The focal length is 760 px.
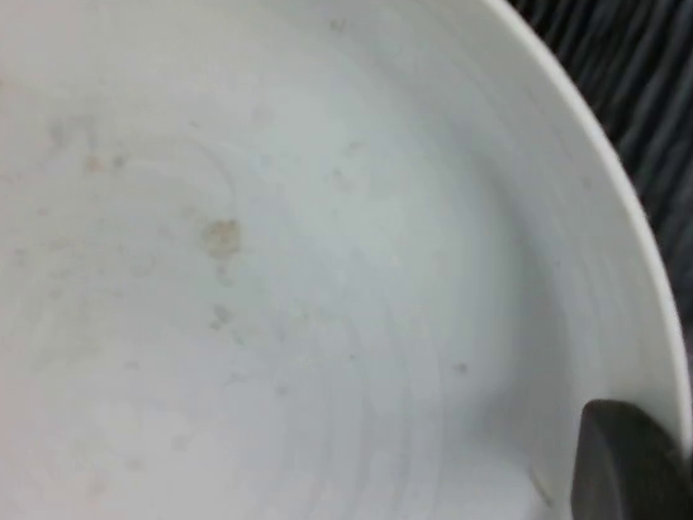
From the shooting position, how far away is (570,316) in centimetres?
12.9

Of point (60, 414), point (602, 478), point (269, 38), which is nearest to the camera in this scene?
point (602, 478)

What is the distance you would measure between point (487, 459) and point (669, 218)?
0.186 feet

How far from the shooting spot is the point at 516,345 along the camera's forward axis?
0.455ft

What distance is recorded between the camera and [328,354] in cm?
15.3

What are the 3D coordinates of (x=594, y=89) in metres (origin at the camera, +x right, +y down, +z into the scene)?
(0.046, -0.032, 0.143)

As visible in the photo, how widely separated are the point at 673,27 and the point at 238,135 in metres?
0.081

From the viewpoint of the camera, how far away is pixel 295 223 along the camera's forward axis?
0.485ft

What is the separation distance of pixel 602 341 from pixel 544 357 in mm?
15

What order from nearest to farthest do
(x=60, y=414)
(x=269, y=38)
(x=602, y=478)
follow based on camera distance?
(x=602, y=478) → (x=269, y=38) → (x=60, y=414)

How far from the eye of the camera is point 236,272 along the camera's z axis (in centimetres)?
15.1

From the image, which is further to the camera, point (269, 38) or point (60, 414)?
point (60, 414)

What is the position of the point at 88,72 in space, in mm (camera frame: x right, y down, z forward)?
(-47, -34, 141)

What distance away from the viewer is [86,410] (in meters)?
0.158

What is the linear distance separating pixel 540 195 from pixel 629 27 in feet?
0.130

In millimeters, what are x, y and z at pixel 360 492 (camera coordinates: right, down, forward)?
(3, 47, 154)

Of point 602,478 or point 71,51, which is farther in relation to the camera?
point 71,51

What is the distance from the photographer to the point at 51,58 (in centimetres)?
14.1

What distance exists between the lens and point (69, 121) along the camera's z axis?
145 mm

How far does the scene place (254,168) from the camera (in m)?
0.144

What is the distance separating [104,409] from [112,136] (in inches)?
2.19

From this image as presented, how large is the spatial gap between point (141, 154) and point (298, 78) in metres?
0.033
